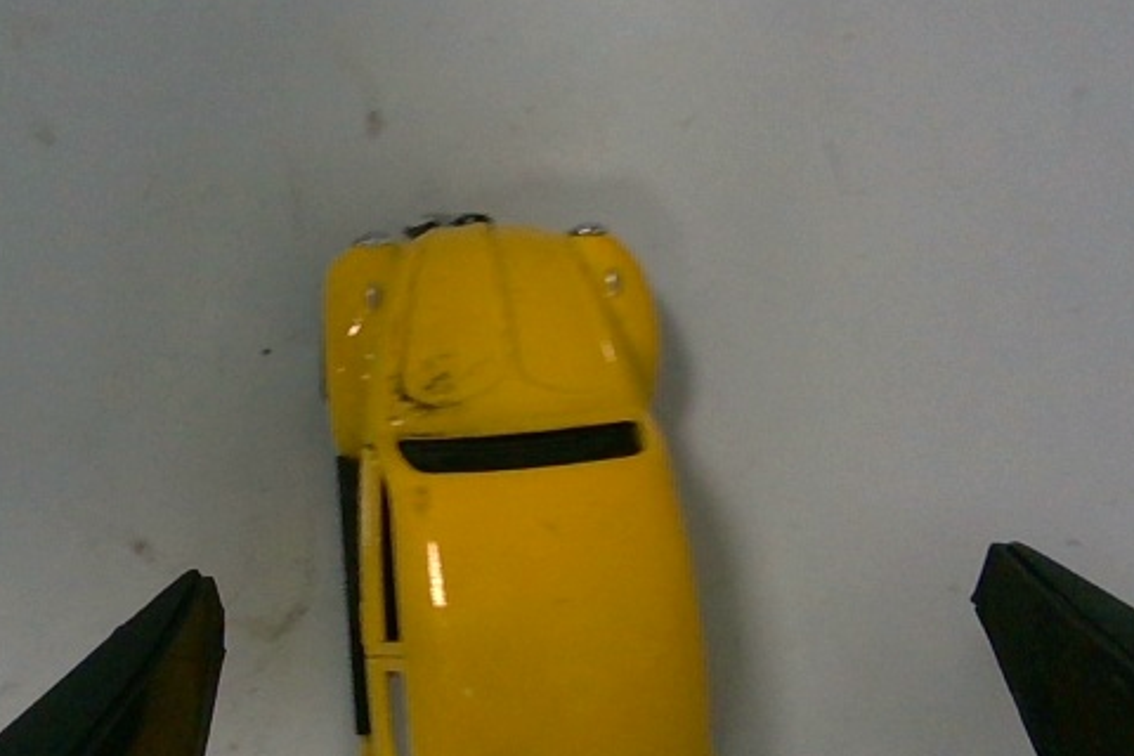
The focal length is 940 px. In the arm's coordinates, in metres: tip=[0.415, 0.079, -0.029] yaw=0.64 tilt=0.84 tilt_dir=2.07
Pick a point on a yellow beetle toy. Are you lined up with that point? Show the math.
Yellow beetle toy: at (520, 617)
Where the gripper would land if lowered straight down: (552, 581)
Offset right in the picture ~ -0.003 m
Offset up in the picture ~ -0.004 m
Picture right, in the arm's axes = (cos(yaw), sin(yaw)) = (cos(0.64), sin(0.64)) = (0.802, 0.597)
Picture up, in the arm's axes = (-sin(yaw), cos(yaw)) = (-0.597, 0.802)
Move = offset right * picture right + offset up * picture up = -0.003 * (0.802, 0.597) + (-0.004) * (-0.597, 0.802) = (0.000, -0.005) m
New position = tip + move = (0.415, 0.079) + (0.000, -0.005) = (0.415, 0.074) m
Length of the move = sqrt(0.000**2 + (-0.005)**2) = 0.005 m
Lined up (within 0.02 m)? 0.005 < 0.02, so yes
